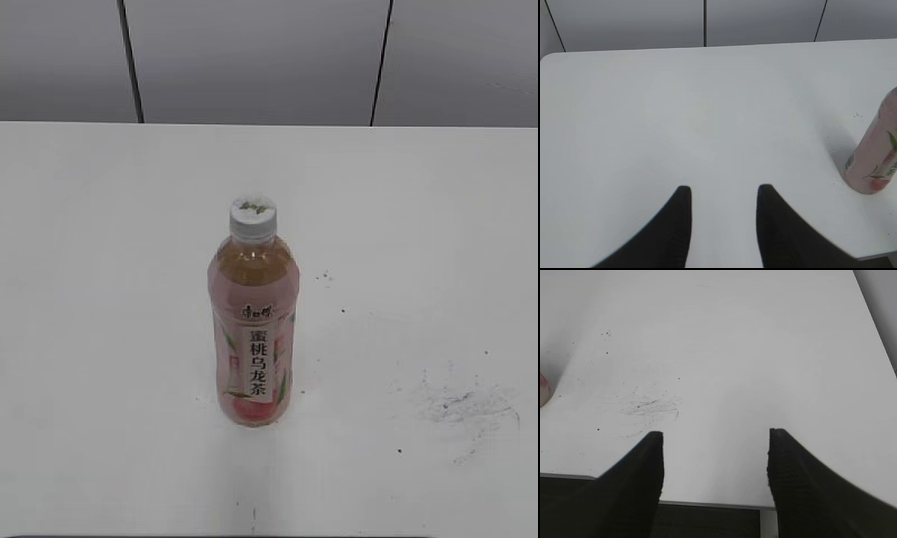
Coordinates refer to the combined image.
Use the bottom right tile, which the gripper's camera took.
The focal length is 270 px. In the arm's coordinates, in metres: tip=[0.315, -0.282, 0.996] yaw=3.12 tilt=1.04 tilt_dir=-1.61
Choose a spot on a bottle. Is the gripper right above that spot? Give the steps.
Bottle: at (543, 387)
Going straight down, the gripper lands at: (707, 535)
Offset right in the image ≈ -0.237 m
Offset up in the image ≈ 0.192 m
Image right, in the arm's axes = (cos(yaw), sin(yaw)) = (cos(3.12), sin(3.12)) = (-1.000, 0.022)
Image up, in the arm's axes = (-sin(yaw), cos(yaw)) = (-0.022, -1.000)
Move = offset right · image right + offset up · image up = -0.237 · (-1.000, 0.022) + 0.192 · (-0.022, -1.000) = (0.233, -0.197) m
Goal = tip + move = (0.315, -0.282) + (0.233, -0.197) = (0.548, -0.479) m
Length of the move = √(0.233² + (-0.197)²) = 0.305 m
Lined up (within 0.02 m)? 0.305 ≥ 0.02, so no
